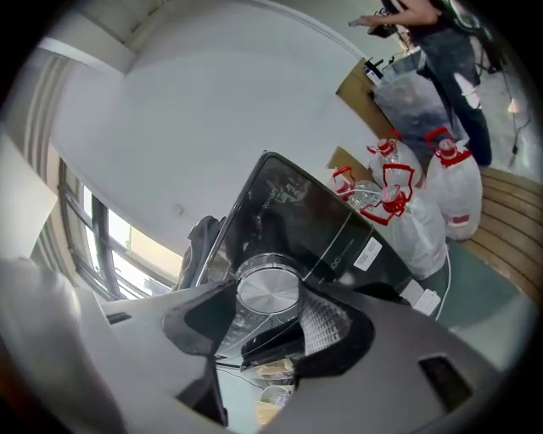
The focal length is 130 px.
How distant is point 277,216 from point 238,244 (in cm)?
4.5

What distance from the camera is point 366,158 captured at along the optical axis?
0.801 metres

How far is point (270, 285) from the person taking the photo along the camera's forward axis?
0.347 feet

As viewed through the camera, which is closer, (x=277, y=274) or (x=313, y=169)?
(x=277, y=274)

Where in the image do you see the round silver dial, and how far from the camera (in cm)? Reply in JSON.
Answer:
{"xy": [269, 286], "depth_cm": 10.6}

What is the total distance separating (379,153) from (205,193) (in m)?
1.034

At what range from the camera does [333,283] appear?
0.138 meters

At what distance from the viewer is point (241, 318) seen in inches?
5.12

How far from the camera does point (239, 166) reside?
2.468ft

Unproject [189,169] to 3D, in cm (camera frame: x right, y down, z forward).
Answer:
(-51.3, -31.2, 71.7)

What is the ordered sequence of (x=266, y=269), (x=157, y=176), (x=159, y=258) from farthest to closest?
(x=159, y=258) > (x=157, y=176) > (x=266, y=269)

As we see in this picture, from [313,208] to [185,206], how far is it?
36.59 inches

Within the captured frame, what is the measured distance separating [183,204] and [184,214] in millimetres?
69

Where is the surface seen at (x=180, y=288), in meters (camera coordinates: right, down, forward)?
(-0.247, 0.196, 0.287)

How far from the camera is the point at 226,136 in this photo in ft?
2.224

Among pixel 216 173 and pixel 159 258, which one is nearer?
pixel 216 173

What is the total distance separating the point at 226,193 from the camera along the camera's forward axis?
80.2 centimetres

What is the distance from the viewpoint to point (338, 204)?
0.110m
